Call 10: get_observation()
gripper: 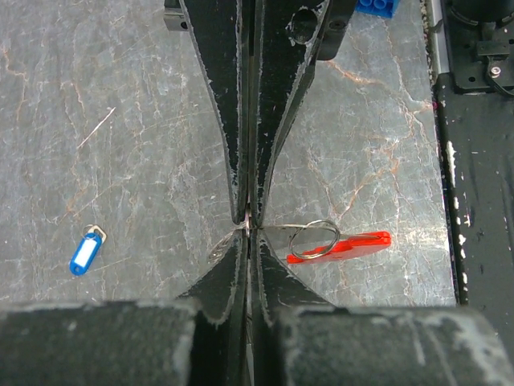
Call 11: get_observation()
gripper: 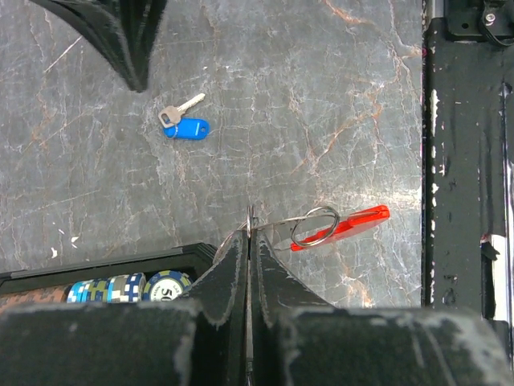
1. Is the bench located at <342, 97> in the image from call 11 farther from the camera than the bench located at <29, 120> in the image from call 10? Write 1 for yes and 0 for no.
0
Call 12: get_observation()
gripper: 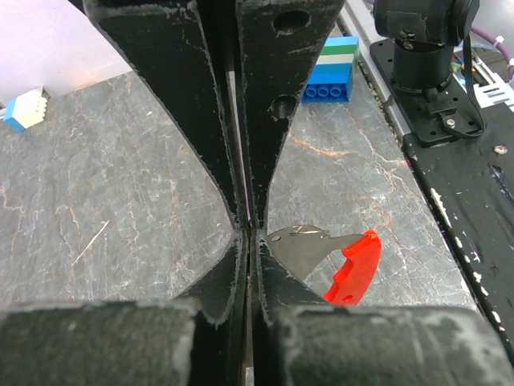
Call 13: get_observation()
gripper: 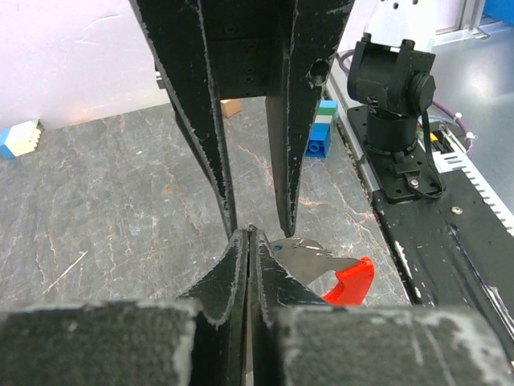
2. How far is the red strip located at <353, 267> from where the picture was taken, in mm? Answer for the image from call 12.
190 mm
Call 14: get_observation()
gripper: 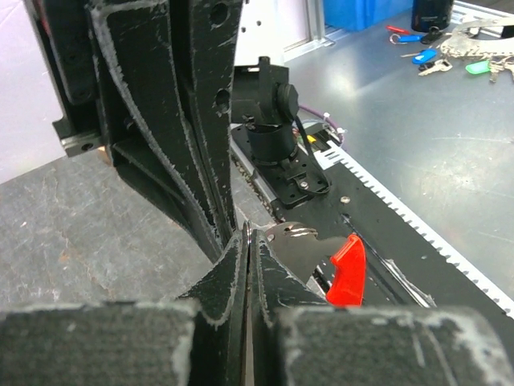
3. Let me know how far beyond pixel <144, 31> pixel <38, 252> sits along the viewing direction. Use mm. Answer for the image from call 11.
97 mm
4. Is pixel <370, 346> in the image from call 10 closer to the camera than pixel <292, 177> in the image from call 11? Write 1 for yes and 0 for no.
1
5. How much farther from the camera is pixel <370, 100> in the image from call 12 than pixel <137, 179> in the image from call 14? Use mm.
265 mm
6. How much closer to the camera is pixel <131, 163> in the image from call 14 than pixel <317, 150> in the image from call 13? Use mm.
314 mm
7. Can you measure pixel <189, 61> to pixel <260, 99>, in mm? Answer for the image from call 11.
91 mm
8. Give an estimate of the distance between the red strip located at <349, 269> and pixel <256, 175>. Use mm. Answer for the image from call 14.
311 mm
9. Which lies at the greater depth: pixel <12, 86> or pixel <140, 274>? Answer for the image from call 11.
pixel <12, 86>
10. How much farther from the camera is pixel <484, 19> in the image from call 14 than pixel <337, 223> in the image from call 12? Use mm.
274 mm
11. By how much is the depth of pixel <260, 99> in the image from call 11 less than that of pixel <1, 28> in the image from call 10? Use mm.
187 mm
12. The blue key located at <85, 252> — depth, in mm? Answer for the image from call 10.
375 mm
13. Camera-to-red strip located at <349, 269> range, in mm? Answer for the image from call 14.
186 mm
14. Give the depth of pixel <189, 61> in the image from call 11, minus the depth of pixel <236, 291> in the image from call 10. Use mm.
287 mm
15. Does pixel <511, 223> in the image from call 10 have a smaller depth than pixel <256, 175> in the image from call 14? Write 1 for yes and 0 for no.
1
